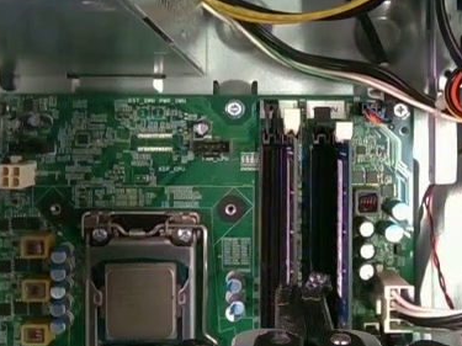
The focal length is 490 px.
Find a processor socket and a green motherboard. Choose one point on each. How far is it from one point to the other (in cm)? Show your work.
Processor socket: at (142, 287), depth ~ 20.3 cm
Green motherboard: at (126, 144), depth ~ 21.1 cm
Offset across the image ~ 6.0 cm
Depth offset = 21.1 - 20.3 = 0.8 cm
Distance = sqrt(offset across the image**2 + depth offset**2) = sqrt(6.0**2 + 0.8**2) = 6.1 cm
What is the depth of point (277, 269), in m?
0.20
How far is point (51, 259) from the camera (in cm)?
20.4
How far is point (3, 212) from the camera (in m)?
0.21
